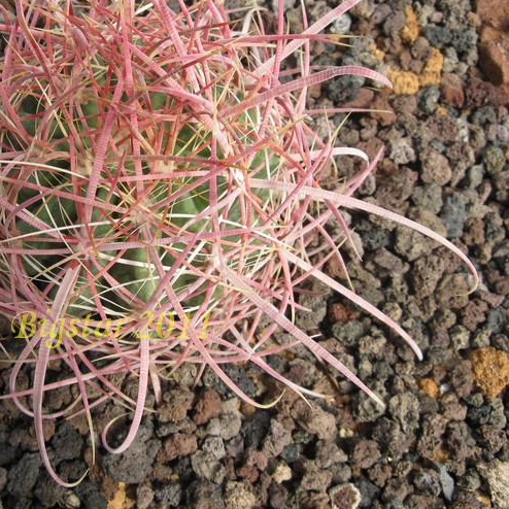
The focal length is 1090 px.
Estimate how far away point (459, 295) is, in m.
0.376
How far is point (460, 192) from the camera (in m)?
0.394
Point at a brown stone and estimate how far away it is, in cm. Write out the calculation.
Position in the image: (491, 370)
Edges: (483, 348), (499, 394)
Apparent size = √((499 - 483)² + (394 - 348)²) = 49 px
Real size ≈ 1.6 cm
Distance from the camera = focal length · real size / apparent size = 1090 · 1.6 / 49 = 35.6 cm
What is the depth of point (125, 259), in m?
0.306
